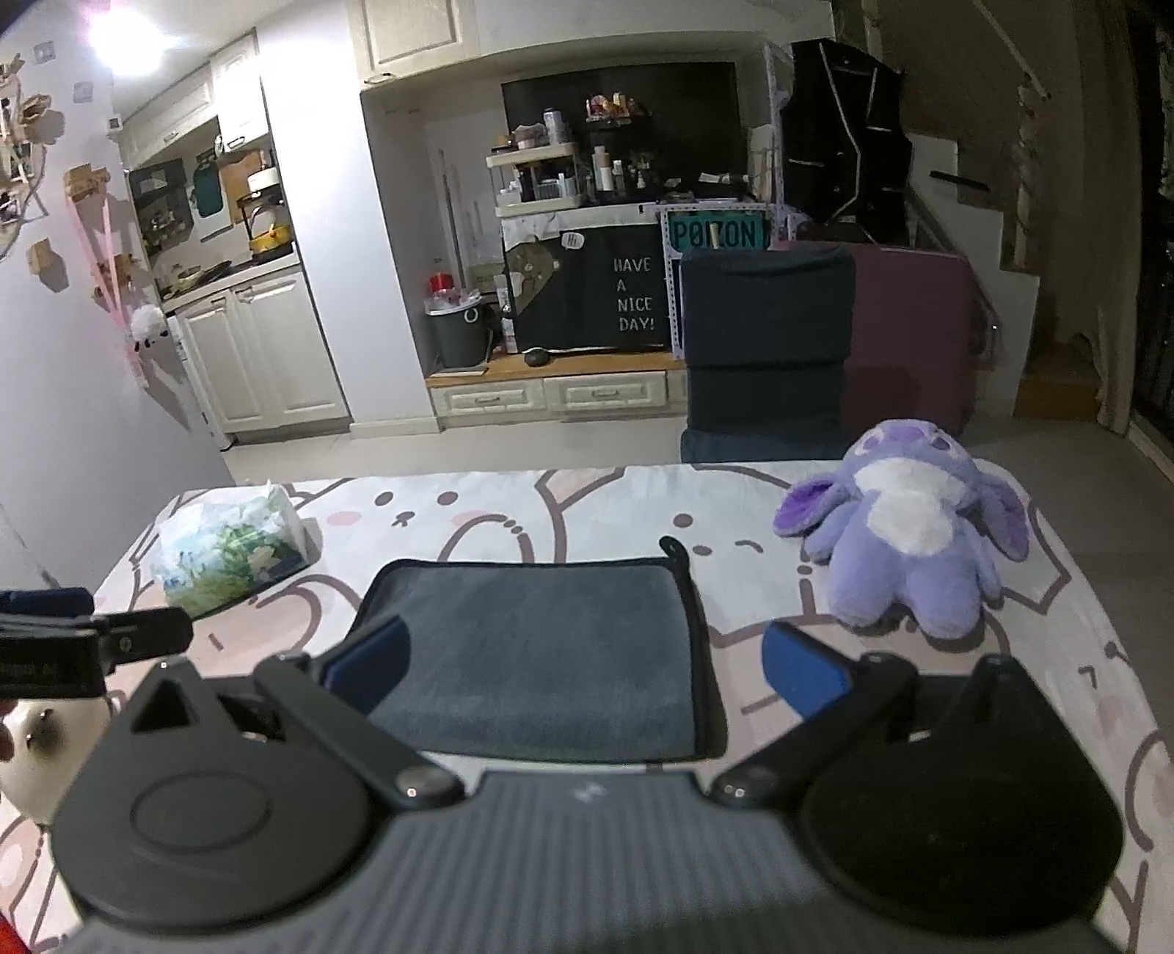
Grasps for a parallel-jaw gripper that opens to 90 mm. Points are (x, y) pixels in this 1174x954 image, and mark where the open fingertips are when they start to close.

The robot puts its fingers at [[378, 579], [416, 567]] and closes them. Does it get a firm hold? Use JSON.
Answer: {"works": false, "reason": "slips"}

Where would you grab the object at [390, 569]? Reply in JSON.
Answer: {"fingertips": [[370, 572], [398, 596]]}

